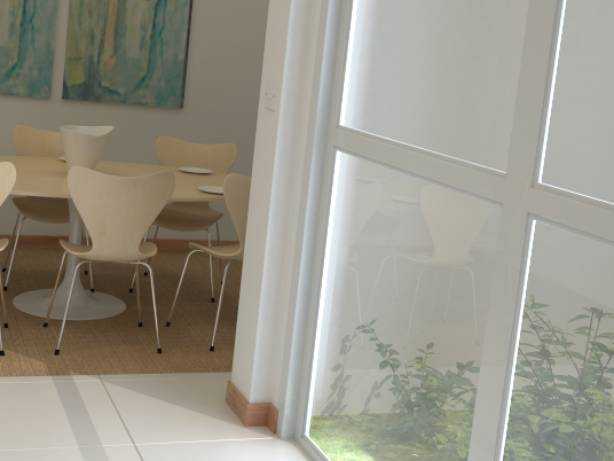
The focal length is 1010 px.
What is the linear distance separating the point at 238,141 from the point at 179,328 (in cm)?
213

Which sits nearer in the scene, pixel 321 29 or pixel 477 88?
pixel 477 88

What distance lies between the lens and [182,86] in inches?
274

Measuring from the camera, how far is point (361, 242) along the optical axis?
360 centimetres

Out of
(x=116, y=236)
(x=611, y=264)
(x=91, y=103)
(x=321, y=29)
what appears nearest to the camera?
(x=611, y=264)

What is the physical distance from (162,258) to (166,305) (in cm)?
119

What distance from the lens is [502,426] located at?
2.75 metres

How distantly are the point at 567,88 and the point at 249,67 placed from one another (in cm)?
479

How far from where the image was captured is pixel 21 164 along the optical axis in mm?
5671

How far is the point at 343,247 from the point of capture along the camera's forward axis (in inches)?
147

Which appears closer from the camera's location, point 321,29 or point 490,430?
point 490,430

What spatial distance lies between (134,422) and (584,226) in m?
2.28

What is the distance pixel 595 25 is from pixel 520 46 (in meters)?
0.31

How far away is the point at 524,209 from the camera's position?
2.66 meters

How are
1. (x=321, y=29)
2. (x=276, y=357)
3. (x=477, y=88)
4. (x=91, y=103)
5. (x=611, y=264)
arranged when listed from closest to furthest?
1. (x=611, y=264)
2. (x=477, y=88)
3. (x=321, y=29)
4. (x=276, y=357)
5. (x=91, y=103)

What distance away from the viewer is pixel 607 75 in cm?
237

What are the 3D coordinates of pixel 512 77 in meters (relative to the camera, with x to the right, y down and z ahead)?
(0.56, -0.42, 2.74)

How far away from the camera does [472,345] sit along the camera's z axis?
290 cm

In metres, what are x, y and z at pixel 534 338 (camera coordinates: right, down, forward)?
(0.58, 0.28, 2.62)

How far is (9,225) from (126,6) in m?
1.66

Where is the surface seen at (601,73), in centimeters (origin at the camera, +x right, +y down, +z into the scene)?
(70, -37, 239)

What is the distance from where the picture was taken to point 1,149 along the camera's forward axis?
662 cm

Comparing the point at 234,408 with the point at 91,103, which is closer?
the point at 234,408
